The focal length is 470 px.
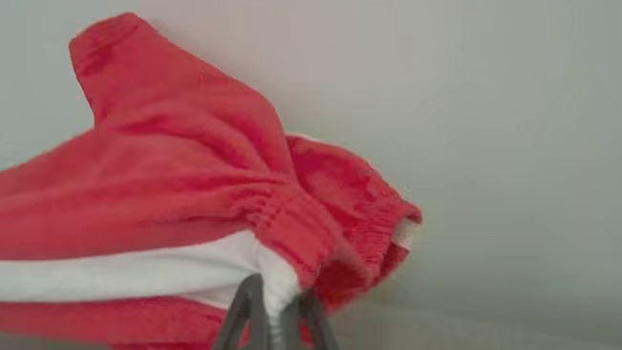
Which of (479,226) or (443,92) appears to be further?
(479,226)

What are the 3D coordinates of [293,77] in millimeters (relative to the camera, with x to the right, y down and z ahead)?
(-13, -70, 355)

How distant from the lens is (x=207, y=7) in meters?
0.347

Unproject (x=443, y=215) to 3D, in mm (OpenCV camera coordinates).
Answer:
(105, 33, 377)

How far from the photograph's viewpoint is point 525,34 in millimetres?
292

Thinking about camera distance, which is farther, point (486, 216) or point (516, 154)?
point (486, 216)

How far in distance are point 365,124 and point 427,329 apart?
0.512 feet

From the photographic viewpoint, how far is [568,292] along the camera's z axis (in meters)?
0.378

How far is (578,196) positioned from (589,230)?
0.105 feet

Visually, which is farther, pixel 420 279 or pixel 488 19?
pixel 420 279

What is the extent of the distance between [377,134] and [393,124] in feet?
0.046

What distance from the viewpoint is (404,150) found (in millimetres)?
359

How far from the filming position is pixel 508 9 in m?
0.288

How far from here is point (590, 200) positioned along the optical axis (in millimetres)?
331

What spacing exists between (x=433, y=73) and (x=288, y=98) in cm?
10.7

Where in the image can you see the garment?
(138, 201)

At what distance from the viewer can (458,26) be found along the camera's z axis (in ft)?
0.990

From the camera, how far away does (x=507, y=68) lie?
30.5 cm
